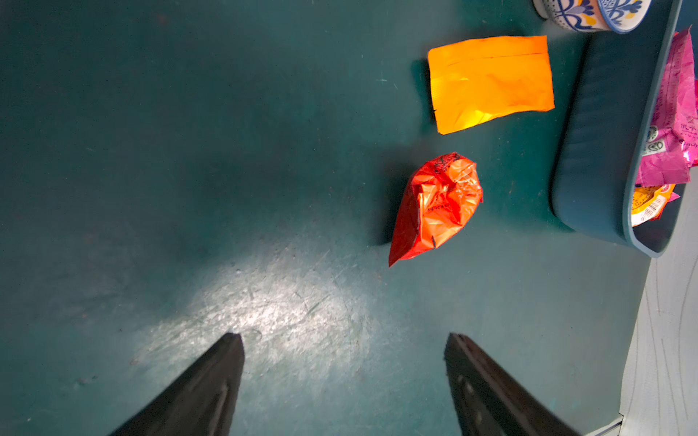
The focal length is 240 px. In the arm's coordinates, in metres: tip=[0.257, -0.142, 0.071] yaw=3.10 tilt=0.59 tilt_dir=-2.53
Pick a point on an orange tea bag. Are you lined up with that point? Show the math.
Orange tea bag: pixel (490, 75)
Spot straight below the gripper: (298, 287)
Gap right in the picture ≈ 0.141 m
Gap up in the picture ≈ 0.133 m
Picture right, in the arm's axes = (cos(yaw), sin(yaw)) = (cos(3.10), sin(3.10)) = (-0.999, 0.042)
Picture up, in the arm's axes = (-sin(yaw), cos(yaw)) = (-0.042, -0.999)
Move = gap right × picture right + gap up × picture up = 0.141 × (-0.999, 0.042) + 0.133 × (-0.042, -0.999) = (-0.146, -0.127) m
New position = tip + move = (0.257, -0.142) + (-0.146, -0.127) = (0.111, -0.269) m
Distance to move = √((-0.146)² + (-0.127)²) = 0.194 m
Lined up (within 0.02 m)? 0.194 ≥ 0.02, so no
